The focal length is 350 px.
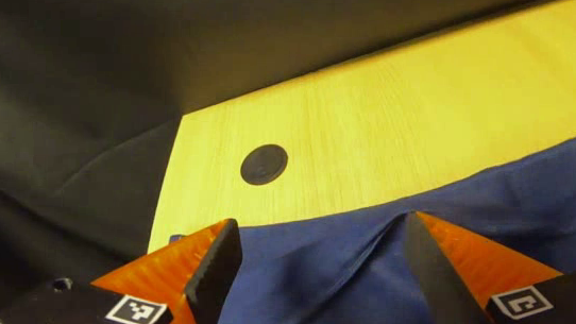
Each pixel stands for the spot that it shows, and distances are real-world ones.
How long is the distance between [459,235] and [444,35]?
389 millimetres

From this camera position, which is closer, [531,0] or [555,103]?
[555,103]

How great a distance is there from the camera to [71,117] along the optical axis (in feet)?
1.552

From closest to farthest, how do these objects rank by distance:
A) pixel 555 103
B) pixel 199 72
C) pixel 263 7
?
pixel 555 103, pixel 263 7, pixel 199 72

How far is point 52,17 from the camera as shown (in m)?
0.309

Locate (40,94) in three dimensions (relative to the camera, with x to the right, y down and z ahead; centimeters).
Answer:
(-38.2, -8.9, 41.4)

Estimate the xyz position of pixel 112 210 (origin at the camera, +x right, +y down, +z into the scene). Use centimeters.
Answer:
(-36.5, 13.5, 64.6)

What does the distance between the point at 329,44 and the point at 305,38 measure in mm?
36

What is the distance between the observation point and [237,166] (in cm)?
40.9

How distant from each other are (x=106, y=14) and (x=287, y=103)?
0.268 m

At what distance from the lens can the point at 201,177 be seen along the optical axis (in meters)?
0.420

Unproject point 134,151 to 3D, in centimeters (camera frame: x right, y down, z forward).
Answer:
(-27.1, -0.9, 56.1)

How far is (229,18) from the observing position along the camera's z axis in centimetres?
36.1

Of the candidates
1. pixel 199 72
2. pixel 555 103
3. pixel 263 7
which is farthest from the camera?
pixel 199 72

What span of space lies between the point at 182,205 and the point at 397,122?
274 mm

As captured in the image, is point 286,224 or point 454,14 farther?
point 454,14

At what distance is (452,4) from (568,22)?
184mm

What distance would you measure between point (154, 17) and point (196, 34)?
2.27 inches

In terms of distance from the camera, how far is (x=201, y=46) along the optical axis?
39.5 cm

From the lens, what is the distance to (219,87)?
1.554ft

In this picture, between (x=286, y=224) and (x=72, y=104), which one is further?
(x=72, y=104)

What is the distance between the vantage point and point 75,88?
0.424m

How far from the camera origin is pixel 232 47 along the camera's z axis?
40.4cm
